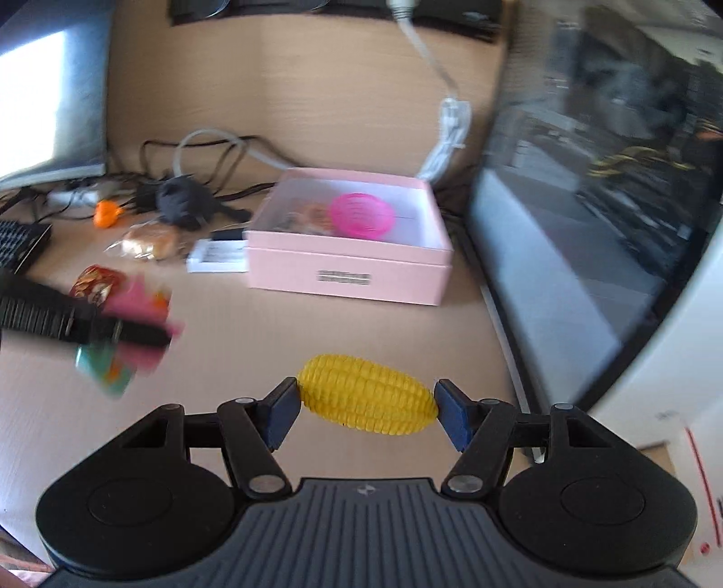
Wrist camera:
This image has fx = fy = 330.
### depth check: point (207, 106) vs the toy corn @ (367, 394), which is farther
point (207, 106)

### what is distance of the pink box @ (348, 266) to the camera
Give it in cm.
approx. 30.9 centimetres

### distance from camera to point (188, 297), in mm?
approx. 308 millimetres

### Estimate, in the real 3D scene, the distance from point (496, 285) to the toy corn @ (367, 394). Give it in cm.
approx. 26.7 centimetres

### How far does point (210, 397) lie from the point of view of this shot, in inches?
approx. 9.2 inches

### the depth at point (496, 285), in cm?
approx. 33.7 centimetres

